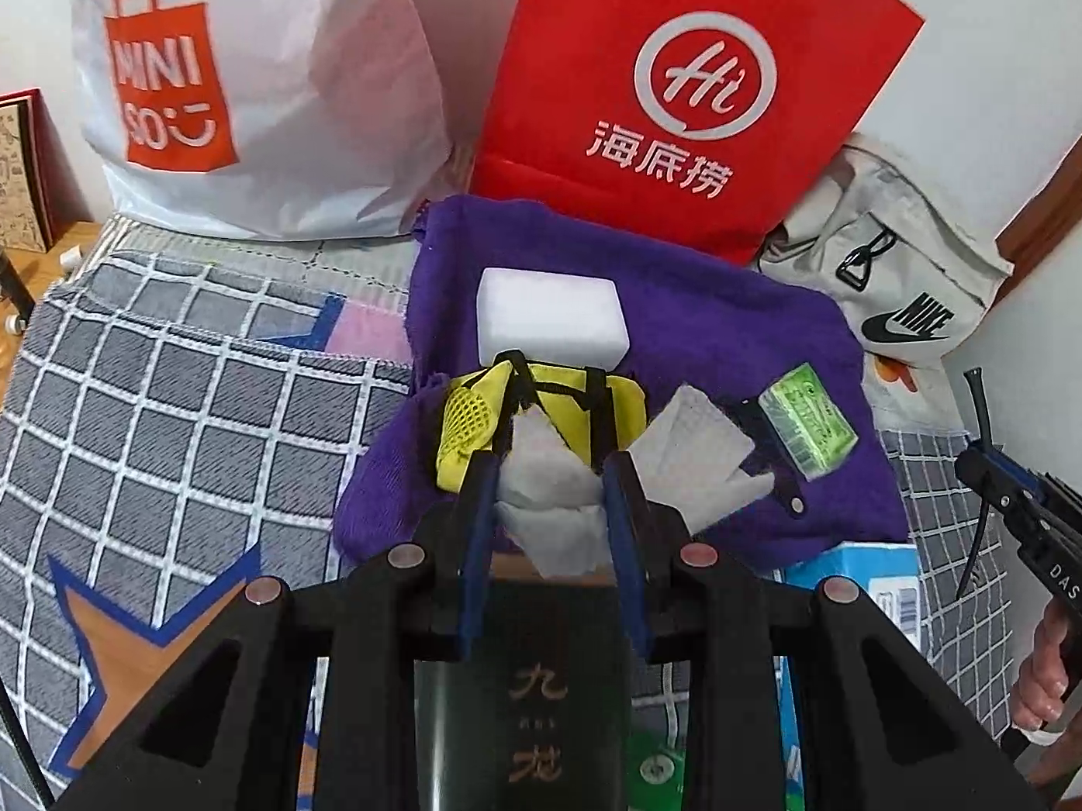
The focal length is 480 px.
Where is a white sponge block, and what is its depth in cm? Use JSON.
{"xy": [558, 319], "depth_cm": 25.5}
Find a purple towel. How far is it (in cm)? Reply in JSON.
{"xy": [722, 329], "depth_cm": 34.2}
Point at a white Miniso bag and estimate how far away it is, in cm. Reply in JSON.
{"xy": [261, 88], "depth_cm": 14.9}
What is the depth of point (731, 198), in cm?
30.1
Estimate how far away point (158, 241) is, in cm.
22.3
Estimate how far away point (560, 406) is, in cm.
23.7
